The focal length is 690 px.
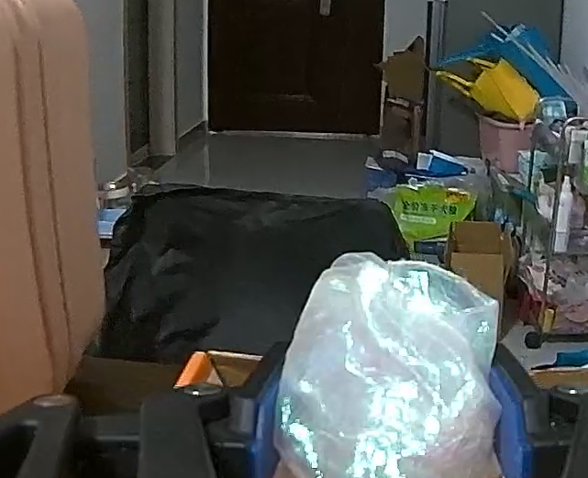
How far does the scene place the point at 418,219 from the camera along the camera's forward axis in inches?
97.59

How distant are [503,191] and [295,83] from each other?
8.331 ft

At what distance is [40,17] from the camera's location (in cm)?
30.6

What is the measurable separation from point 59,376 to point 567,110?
2016 millimetres

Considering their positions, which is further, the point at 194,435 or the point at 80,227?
the point at 80,227

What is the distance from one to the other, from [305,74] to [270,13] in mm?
485

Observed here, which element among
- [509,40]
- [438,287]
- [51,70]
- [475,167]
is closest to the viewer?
[438,287]

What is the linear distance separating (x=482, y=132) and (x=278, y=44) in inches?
89.76

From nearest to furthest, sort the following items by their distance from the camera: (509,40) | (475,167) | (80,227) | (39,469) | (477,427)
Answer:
(39,469) → (477,427) → (80,227) → (509,40) → (475,167)

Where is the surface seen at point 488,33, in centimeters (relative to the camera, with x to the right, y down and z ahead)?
(77.8, -83.4, 262.1)

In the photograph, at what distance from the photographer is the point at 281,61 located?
457.0 cm

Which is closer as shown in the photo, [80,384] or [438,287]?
[438,287]

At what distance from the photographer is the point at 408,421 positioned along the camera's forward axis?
0.12 m

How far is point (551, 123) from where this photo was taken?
1.91 m

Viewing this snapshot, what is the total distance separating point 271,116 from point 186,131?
24.77 inches

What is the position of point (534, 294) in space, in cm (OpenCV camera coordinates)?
(71.4, 17.1, 196.7)

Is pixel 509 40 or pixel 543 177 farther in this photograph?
pixel 509 40

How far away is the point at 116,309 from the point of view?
1110mm

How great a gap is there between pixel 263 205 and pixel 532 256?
3.790ft

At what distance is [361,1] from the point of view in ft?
14.33

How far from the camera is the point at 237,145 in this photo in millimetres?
4444

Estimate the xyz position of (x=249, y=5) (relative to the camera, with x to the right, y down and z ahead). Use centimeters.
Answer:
(-33.1, -156.2, 446.3)

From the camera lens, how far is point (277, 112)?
470.3 cm
